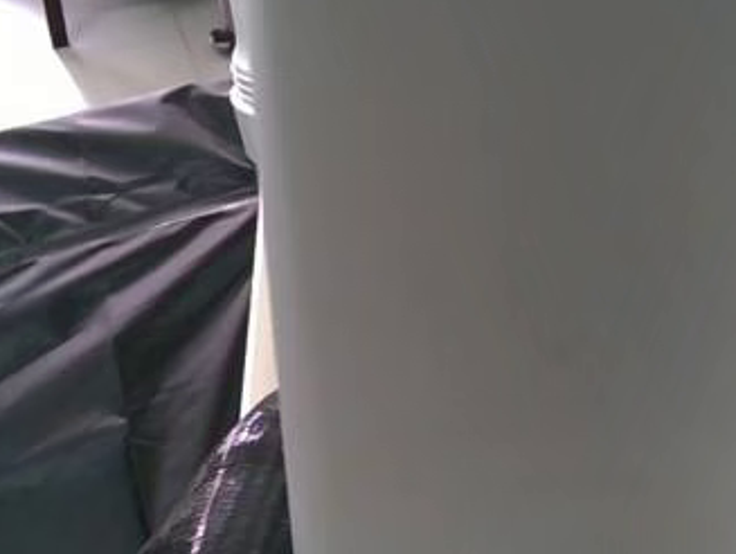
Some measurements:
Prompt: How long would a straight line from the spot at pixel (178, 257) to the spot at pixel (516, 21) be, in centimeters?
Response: 44

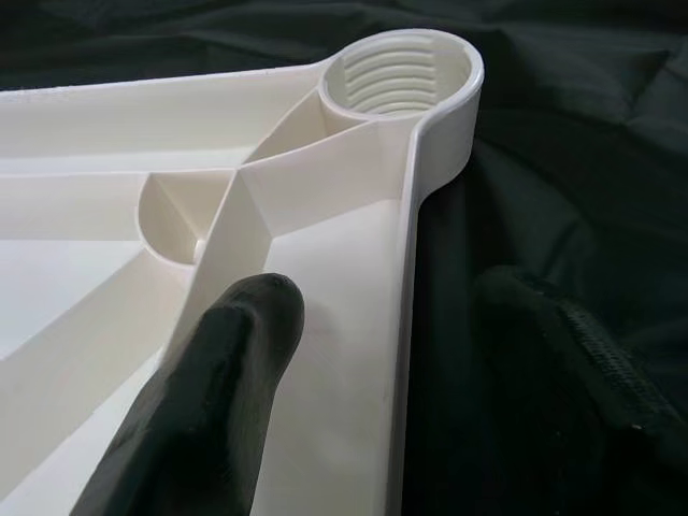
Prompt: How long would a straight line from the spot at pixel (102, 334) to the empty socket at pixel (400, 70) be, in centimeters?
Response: 13

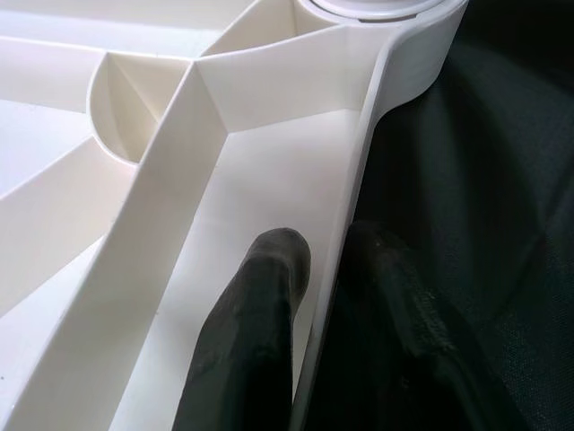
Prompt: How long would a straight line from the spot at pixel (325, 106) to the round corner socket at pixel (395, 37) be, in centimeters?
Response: 4

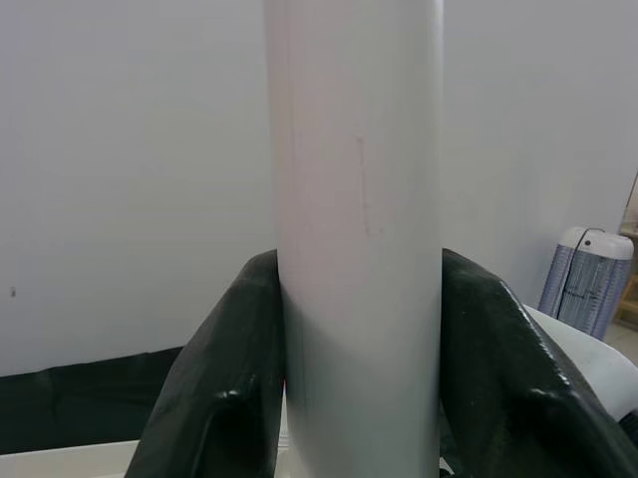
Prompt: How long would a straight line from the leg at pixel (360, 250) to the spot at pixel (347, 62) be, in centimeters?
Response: 3

